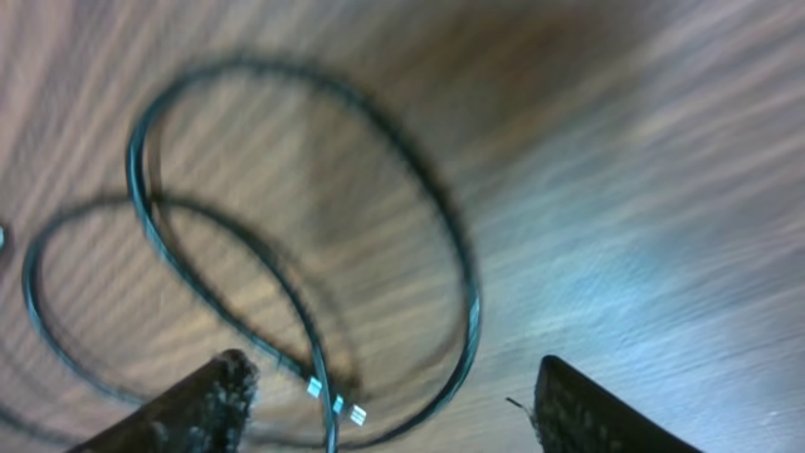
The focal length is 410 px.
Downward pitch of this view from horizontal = 59°
